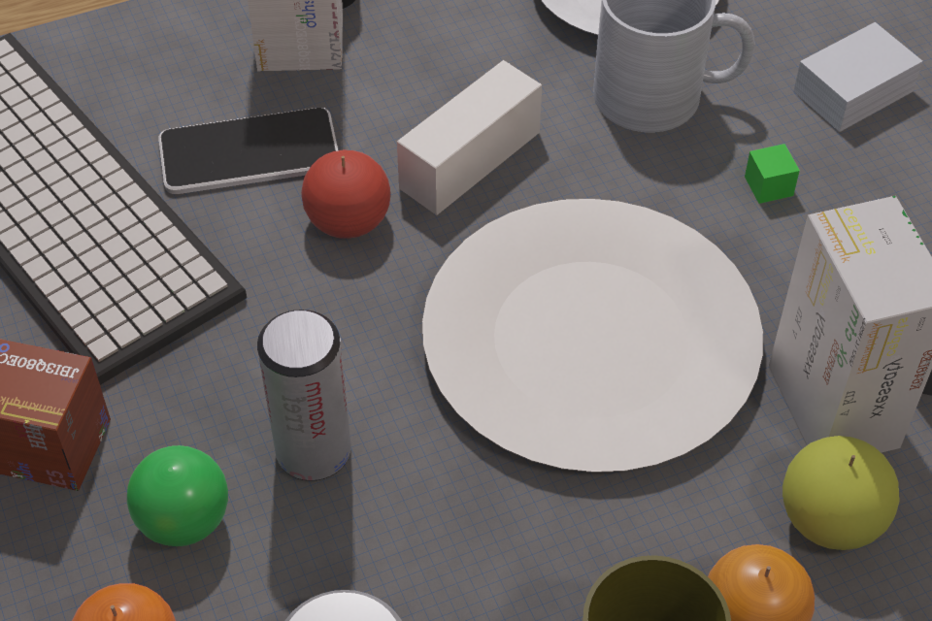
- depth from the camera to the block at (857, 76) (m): 1.31
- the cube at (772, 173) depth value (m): 1.26
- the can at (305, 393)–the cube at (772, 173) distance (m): 0.44
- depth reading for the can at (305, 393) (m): 1.03
